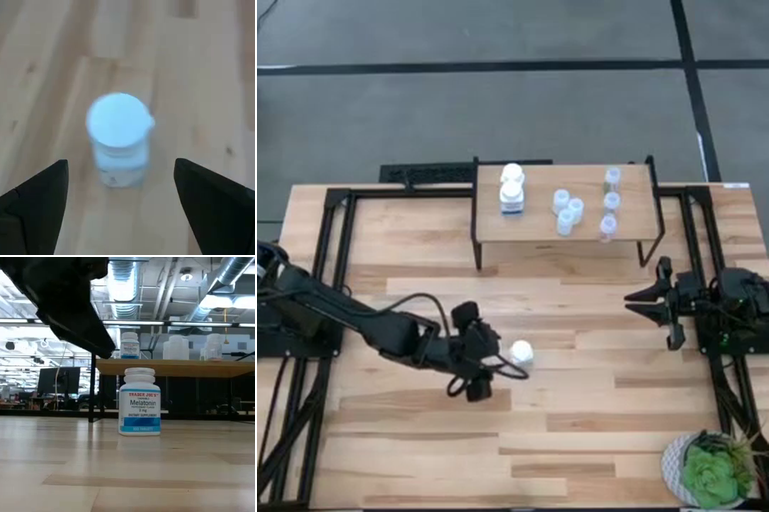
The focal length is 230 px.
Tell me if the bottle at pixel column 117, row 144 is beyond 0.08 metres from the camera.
yes
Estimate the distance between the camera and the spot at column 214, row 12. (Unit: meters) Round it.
about 0.31 metres
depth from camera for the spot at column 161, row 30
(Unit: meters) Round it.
about 0.30 metres
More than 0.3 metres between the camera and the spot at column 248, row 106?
no
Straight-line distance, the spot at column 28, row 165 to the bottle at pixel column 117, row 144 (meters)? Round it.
about 0.12 metres
